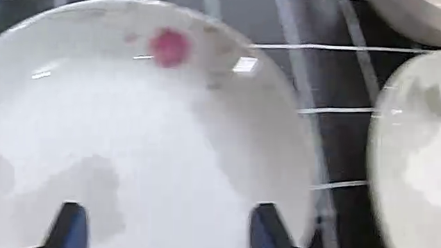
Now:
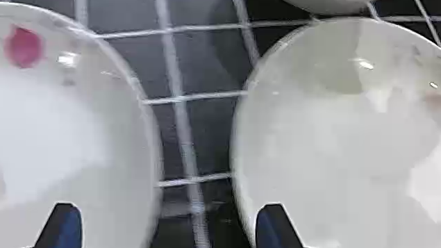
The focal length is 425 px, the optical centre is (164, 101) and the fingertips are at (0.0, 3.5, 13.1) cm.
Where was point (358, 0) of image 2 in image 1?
out of view
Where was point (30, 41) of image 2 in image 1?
[177, 42]
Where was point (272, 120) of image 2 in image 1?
[399, 139]
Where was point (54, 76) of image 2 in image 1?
[198, 79]
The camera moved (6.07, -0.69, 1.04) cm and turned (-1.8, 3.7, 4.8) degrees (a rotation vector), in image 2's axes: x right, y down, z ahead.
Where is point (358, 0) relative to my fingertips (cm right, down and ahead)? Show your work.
Match in image 1: out of view, so can't triangulate
Estimated depth: about 22.4 cm
Right of the camera: about 11.3 cm
Down from the camera: about -5.9 cm
From the fingertips = (right, down, depth) - fingertips = (11.3, -5.9, 22.4) - (0.0, 3.5, 13.1) = (11.3, -9.4, 9.3) cm
If I closed now, would that point be between the fingertips? no
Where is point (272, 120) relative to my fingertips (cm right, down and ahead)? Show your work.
Match in image 1: (399, 139)
Lens distortion: too large to triangulate
Estimated depth: about 20.7 cm
Right of the camera: about 5.4 cm
Down from the camera: about 1.0 cm
From the fingertips = (right, down, depth) - fingertips = (5.4, 1.0, 20.7) - (0.0, 3.5, 13.1) = (5.4, -2.5, 7.6) cm
If I closed now, would that point be between the fingertips? no
